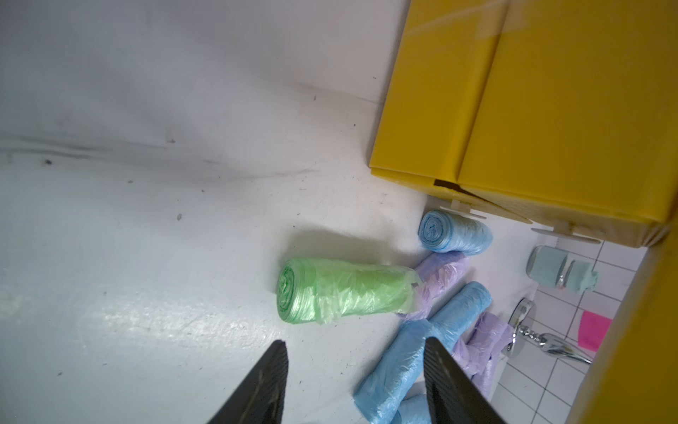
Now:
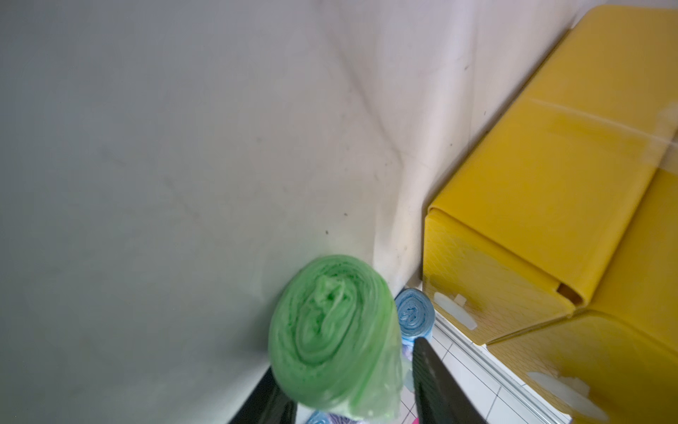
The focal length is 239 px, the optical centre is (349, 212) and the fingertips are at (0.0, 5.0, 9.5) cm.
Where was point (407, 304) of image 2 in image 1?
[428, 224]
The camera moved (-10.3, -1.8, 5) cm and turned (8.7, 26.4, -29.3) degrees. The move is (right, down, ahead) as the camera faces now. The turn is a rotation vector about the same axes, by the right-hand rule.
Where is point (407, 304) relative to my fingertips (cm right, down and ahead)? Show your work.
In image 1: (428, 224)
Lens distortion: small
With the camera's turn undone = (428, 224) rotated by (-8.7, -26.4, 29.3) degrees = (295, 268)
Shift in x = 295 - 407 = -112 px
Pixels from centre = 295 - 349 = -54 px
Depth = (focal length · move right - pixels from centre · move ahead) / shift = (239 · (-10.3) - (-54) · 5) / (-112) = (-2461.7 - (-270)) / (-112) = -2191.7 / (-112) = 19.6 cm
Right of the camera ≈ 4.8 cm
Down from the camera ≈ 7.1 cm
From the fingertips = (right, down, depth) - fingertips = (4.8, 7.1, 19.6) - (0.0, 5.0, 9.5) = (4.8, 2.1, 10.1) cm
Would closing now pinch that exact spot? no
